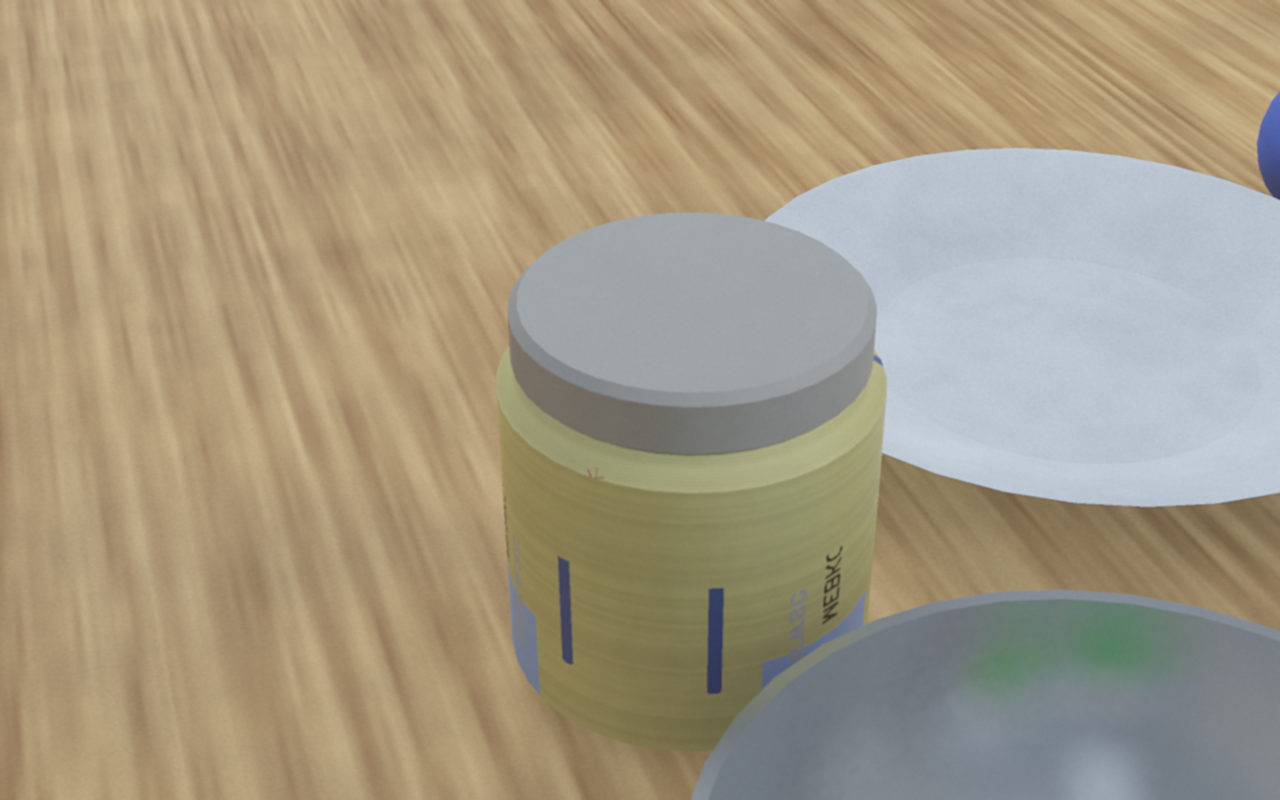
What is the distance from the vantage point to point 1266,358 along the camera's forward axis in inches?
20.12

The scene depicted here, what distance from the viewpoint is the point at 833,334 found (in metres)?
0.35

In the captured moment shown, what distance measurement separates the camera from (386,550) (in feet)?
1.47

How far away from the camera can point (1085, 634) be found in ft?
1.19

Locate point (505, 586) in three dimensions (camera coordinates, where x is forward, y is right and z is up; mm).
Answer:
(436, -34, -47)

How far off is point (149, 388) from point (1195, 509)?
0.971ft

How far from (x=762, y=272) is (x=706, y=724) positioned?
0.10 m

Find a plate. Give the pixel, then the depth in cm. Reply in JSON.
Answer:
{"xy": [1068, 321], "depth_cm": 53.1}

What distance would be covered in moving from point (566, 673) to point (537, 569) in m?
0.03

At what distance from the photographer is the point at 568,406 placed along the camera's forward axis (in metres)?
0.34

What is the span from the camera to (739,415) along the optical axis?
0.34 metres

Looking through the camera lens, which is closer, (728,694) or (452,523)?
(728,694)

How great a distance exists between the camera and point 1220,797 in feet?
1.16

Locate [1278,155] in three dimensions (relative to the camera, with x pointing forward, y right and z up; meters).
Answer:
(0.565, 0.206, 0.079)

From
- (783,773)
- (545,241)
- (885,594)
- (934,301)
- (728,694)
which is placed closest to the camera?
(783,773)

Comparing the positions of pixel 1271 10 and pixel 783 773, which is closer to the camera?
pixel 783 773

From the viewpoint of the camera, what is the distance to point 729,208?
602mm

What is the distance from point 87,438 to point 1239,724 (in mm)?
313
